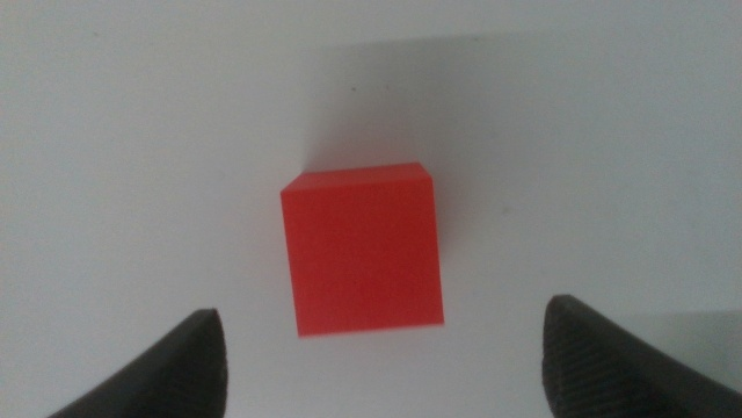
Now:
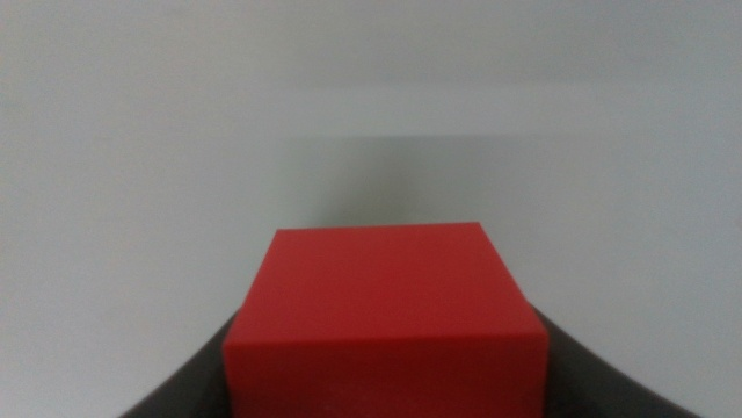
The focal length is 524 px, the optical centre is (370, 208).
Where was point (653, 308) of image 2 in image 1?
out of view
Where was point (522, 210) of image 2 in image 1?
out of view
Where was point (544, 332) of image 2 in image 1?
on the gripper
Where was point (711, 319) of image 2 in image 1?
out of view
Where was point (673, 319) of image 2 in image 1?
out of view
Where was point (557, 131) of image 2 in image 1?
out of view
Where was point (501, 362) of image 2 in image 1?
on the gripper
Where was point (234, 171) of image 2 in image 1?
hidden
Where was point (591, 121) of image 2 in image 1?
out of view
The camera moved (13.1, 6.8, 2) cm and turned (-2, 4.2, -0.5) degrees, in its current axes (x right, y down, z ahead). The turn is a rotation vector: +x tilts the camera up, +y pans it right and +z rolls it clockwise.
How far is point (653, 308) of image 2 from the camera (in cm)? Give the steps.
Match in image 1: out of view, so can't triangulate
Estimated depth ≈ 22.6 cm
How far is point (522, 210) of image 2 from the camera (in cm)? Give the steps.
Match in image 1: out of view, so can't triangulate
Estimated depth ≈ 22.0 cm
